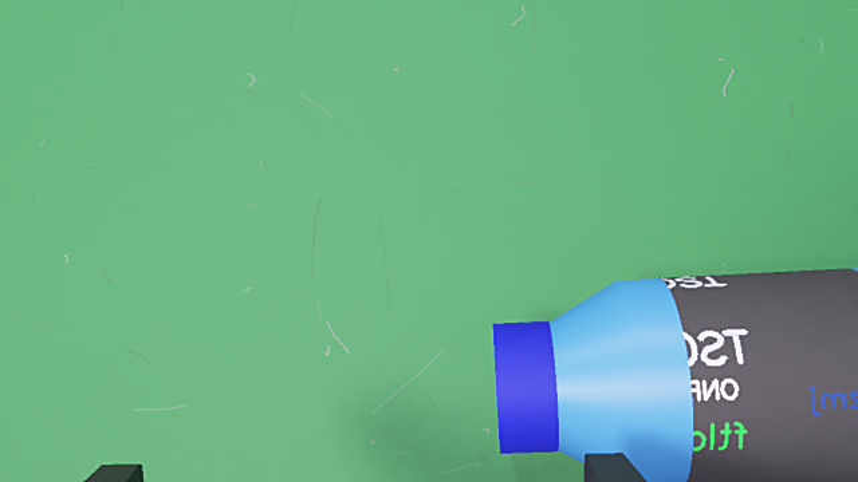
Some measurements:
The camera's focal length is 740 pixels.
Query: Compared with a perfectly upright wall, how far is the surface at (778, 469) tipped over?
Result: approximately 37°
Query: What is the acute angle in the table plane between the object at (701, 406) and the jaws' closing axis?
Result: approximately 1°
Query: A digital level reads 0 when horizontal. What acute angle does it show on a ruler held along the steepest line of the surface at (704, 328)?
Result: approximately 25°
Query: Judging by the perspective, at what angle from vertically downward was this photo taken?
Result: approximately 13°
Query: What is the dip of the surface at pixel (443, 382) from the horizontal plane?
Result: approximately 0°
